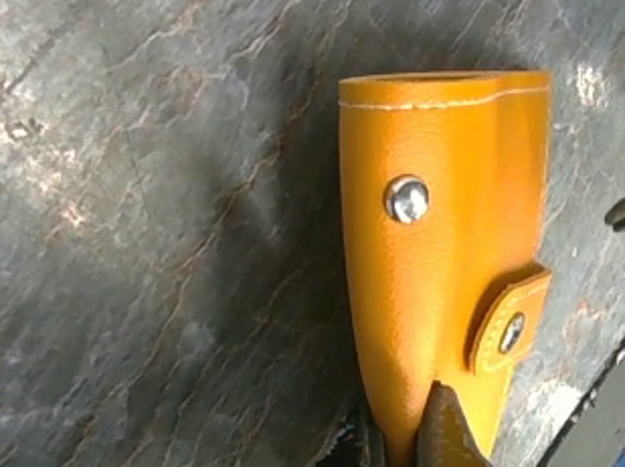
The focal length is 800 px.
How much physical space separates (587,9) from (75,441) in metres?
0.142

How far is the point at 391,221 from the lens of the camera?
0.110 meters

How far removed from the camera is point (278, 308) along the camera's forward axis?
0.136 m

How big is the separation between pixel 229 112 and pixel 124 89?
0.017m

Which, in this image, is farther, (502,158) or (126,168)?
(502,158)

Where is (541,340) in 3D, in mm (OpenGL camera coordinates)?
(64, -30, -214)

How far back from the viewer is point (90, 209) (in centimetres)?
10.6

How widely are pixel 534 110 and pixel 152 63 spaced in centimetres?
7.3

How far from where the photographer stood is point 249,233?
0.127m

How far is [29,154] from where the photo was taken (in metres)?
0.099

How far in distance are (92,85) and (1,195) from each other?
17 millimetres

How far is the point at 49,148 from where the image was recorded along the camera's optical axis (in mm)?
100

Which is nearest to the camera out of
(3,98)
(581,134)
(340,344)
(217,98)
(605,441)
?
(3,98)

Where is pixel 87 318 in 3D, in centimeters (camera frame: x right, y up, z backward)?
(-3.0, -1.2, -11.1)

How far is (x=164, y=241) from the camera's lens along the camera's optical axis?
0.116 metres

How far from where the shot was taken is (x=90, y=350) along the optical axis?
0.368 feet

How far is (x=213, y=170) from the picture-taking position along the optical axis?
11.8 cm

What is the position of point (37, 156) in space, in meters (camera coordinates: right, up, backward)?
(-0.032, 0.009, -0.100)

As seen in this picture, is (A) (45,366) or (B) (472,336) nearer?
(A) (45,366)

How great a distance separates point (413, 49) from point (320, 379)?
6.3 cm

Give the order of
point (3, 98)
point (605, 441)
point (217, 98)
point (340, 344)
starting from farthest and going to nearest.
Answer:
1. point (605, 441)
2. point (340, 344)
3. point (217, 98)
4. point (3, 98)

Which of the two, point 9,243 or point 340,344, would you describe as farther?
point 340,344

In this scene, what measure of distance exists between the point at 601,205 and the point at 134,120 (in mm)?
151
